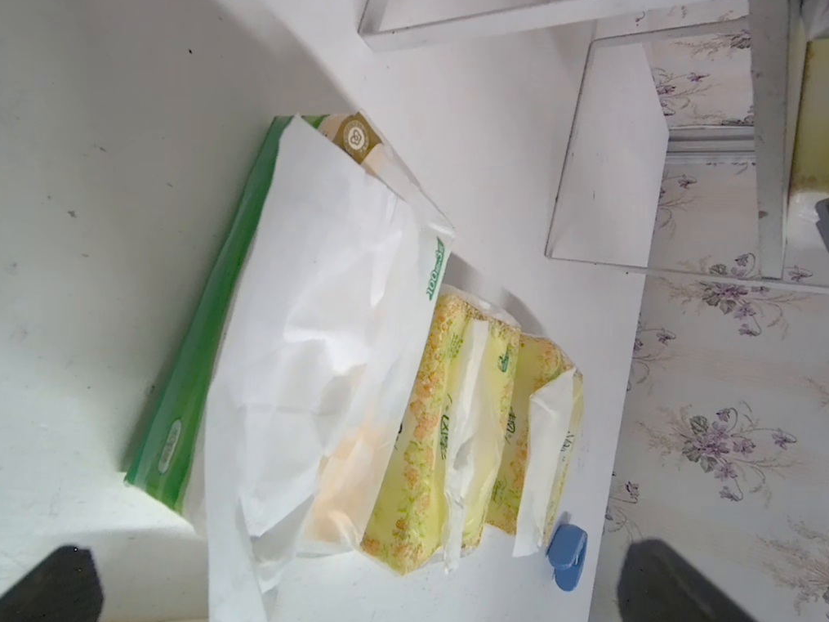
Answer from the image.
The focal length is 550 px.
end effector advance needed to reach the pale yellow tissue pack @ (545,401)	223 mm.
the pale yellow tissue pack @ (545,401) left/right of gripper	Right.
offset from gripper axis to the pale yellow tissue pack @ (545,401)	Right 121 mm, down 157 mm.
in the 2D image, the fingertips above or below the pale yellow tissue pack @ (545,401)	Below.
